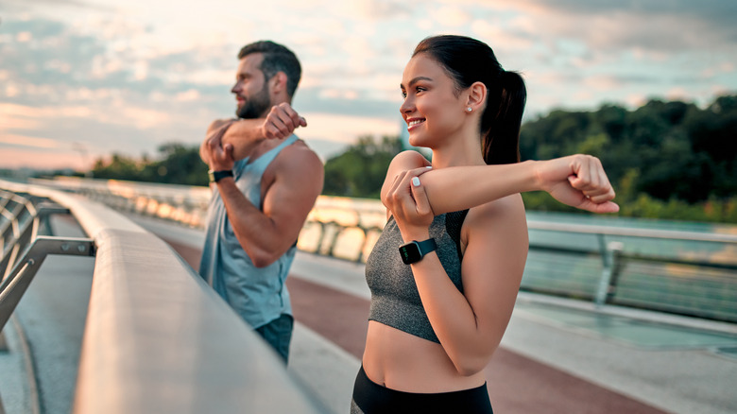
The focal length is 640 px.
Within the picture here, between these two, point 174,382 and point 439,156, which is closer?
point 174,382

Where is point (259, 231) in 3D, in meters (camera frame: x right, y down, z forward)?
(-0.40, 0.09, 2.34)

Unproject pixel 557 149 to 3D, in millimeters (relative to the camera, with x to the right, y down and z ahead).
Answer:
(20030, -6074, 68375)

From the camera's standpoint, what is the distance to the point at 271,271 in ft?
8.09

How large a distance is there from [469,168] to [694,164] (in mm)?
61364

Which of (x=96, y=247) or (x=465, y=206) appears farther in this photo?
(x=96, y=247)

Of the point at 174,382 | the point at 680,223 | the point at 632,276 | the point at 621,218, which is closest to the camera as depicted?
the point at 174,382

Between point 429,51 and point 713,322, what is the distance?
7.15 m

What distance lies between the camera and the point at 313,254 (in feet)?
47.1

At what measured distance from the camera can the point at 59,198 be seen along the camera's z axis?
3516 millimetres

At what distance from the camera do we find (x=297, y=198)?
2.48m

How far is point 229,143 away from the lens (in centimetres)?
241

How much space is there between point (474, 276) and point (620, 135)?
68752mm

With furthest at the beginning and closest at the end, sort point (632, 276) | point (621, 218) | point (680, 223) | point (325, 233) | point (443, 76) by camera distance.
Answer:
point (621, 218)
point (680, 223)
point (325, 233)
point (632, 276)
point (443, 76)

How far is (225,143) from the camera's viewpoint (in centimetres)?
245

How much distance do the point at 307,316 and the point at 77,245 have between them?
218 inches

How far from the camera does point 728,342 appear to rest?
22.3ft

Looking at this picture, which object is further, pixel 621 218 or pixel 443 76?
pixel 621 218

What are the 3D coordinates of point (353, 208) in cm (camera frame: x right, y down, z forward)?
(-31, 3, 1348)

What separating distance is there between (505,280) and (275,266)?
49.1 inches

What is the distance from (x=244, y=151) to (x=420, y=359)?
3.77 feet

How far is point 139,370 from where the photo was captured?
58 cm

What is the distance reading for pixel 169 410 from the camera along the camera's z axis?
52 cm
